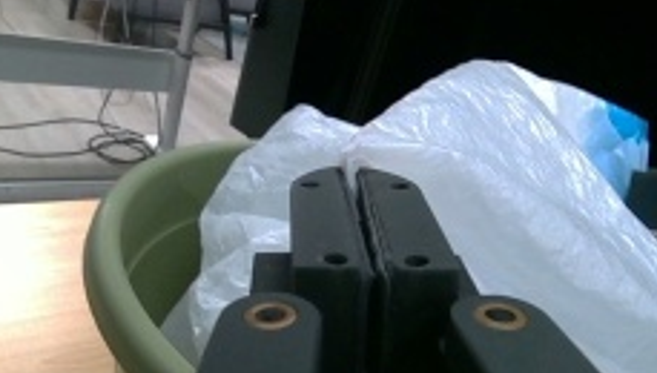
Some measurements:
which nearer the spot at column 190, row 18 or the spot at column 296, row 205: spot at column 296, row 205
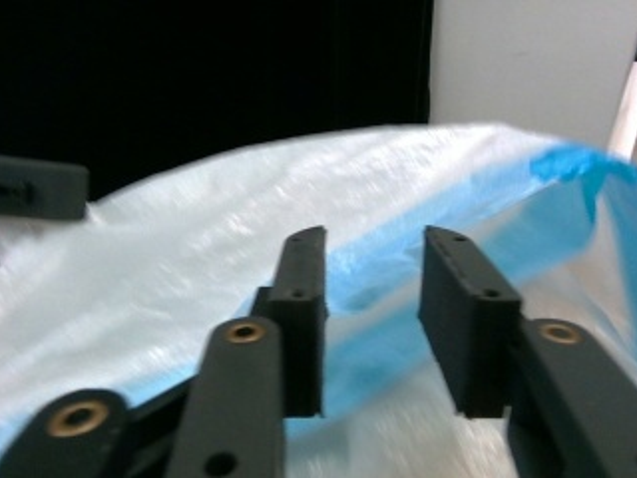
which nearer the spot at column 474, row 257 or the spot at column 373, row 100: spot at column 474, row 257
